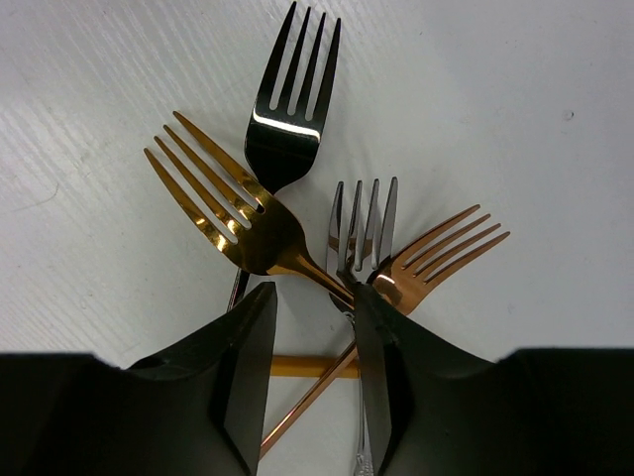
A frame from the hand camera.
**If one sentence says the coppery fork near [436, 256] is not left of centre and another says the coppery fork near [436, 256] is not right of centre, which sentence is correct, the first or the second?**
The first

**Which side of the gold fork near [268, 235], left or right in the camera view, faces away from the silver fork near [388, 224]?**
Left

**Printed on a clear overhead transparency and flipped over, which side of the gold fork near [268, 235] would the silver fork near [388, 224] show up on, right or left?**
Left

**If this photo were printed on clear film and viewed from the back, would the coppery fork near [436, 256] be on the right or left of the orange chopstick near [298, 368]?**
Left

